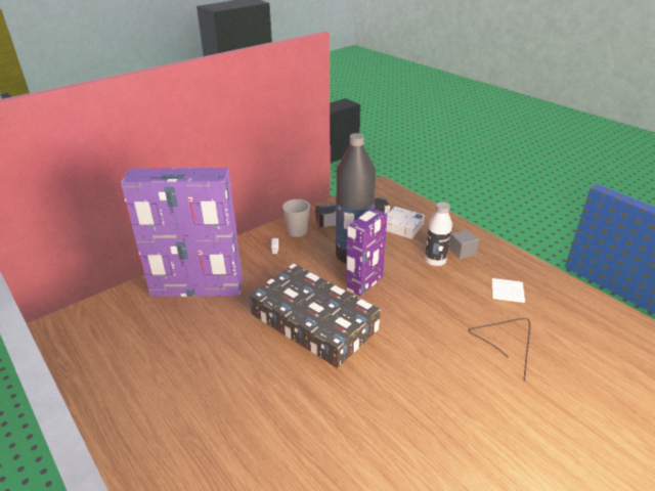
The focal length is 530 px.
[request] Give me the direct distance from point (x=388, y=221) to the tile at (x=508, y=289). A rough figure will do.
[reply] Around 0.3 meters.
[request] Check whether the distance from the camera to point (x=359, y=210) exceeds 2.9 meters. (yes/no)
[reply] No.
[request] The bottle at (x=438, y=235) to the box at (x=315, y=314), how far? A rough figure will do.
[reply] Around 0.4 meters.
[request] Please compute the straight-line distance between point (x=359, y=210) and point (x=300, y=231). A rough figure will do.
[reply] Around 0.2 meters.
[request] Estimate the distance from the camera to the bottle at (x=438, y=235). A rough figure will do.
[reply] Around 1.2 meters.
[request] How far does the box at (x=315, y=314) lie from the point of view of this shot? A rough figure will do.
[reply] Around 1.1 meters.
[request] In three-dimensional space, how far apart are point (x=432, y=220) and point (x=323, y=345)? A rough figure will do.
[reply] Around 0.4 meters.
